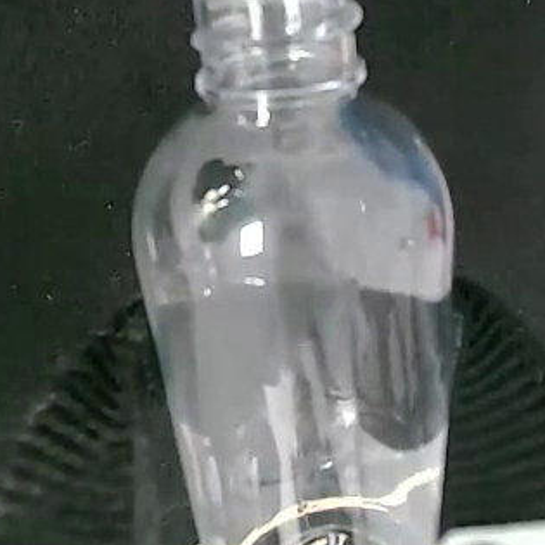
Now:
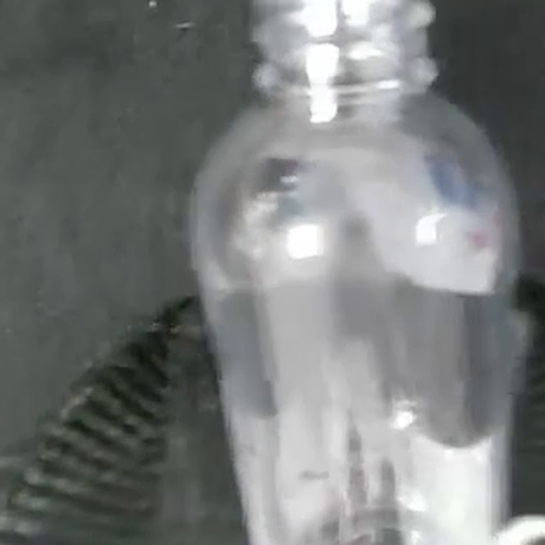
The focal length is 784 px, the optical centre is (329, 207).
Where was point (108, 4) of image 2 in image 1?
out of view
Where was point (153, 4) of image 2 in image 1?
out of view
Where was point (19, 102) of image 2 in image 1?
out of view
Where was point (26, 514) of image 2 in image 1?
on the gripper
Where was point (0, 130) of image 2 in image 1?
out of view
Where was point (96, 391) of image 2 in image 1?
on the gripper
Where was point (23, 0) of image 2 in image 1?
out of view
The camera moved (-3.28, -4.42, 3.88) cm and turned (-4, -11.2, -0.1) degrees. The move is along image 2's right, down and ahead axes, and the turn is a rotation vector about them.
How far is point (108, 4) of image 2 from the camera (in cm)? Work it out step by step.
Match in image 1: out of view, so can't triangulate
Depth by eye ≈ 12.6 cm
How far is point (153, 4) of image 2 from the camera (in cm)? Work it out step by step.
Match in image 1: out of view, so can't triangulate
Depth by eye ≈ 12.6 cm
